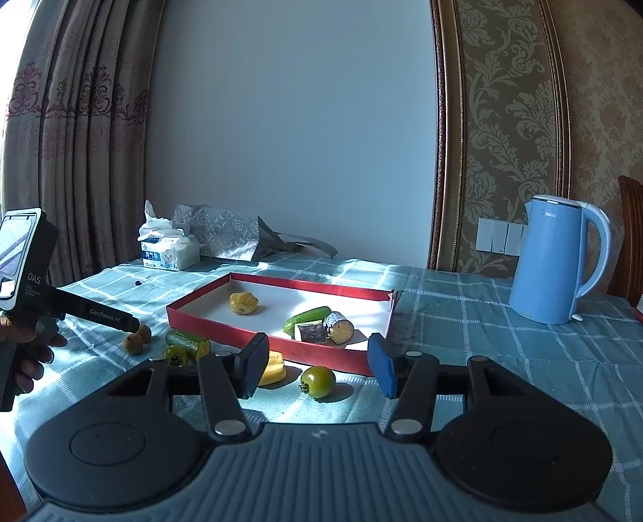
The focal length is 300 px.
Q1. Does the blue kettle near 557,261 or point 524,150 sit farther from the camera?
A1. Point 524,150 is deeper.

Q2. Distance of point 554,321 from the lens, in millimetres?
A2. Its depth is about 422 mm.

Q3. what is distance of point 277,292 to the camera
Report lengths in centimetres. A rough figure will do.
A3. Estimated at 54 cm.

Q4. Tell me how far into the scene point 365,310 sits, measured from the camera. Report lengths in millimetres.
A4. Its depth is about 480 mm.

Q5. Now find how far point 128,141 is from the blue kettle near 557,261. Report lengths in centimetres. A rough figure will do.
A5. Around 153 cm, point to point.

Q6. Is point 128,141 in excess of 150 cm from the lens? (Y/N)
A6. N.

